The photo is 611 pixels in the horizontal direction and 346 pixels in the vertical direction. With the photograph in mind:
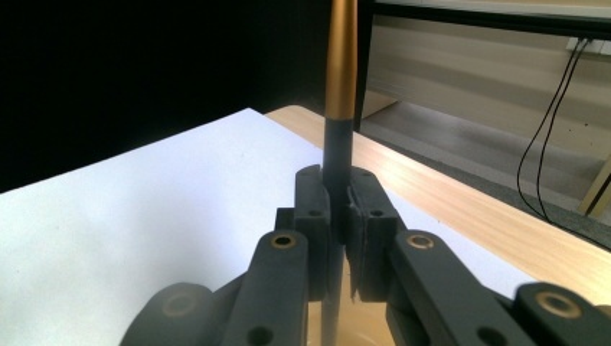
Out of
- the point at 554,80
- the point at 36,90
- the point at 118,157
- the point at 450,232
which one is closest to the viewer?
the point at 450,232

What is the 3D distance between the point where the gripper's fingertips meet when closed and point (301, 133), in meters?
0.431

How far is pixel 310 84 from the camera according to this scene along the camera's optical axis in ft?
3.611

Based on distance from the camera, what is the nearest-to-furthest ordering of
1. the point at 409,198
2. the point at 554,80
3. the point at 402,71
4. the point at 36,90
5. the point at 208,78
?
the point at 409,198, the point at 36,90, the point at 208,78, the point at 554,80, the point at 402,71

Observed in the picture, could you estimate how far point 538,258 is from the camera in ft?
0.977

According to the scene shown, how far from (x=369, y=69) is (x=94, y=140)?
4.394 ft

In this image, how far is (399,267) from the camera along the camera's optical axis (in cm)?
6.6

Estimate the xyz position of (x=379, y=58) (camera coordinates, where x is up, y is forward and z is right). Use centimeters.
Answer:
(57.2, 157.7, 37.6)

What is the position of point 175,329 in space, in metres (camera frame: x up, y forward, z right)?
(-0.025, 0.048, -0.020)

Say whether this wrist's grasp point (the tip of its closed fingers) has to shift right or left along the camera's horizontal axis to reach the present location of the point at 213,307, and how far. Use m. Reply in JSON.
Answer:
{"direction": "left", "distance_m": 0.024}

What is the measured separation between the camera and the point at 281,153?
448mm

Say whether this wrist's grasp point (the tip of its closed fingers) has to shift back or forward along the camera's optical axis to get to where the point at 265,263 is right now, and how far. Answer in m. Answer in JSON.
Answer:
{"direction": "back", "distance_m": 0.051}

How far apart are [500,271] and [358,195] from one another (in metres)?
0.251

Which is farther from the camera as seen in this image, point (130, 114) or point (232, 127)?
point (130, 114)

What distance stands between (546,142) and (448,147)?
45.9cm

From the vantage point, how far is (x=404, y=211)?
336 mm

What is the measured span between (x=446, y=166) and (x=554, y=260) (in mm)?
1264

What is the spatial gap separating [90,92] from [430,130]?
156.1 cm

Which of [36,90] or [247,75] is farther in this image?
[247,75]

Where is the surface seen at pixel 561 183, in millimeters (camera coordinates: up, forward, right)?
(-47, 1208, 997)

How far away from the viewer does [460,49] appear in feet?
4.161

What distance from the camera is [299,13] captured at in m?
0.963

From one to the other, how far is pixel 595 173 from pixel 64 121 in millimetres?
1619

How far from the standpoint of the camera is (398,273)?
0.067m

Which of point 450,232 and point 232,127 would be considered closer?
point 450,232

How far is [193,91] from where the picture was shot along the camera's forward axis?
2.677 feet

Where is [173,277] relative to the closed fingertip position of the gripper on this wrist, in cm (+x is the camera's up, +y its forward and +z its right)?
(-9.0, 17.3, -12.9)
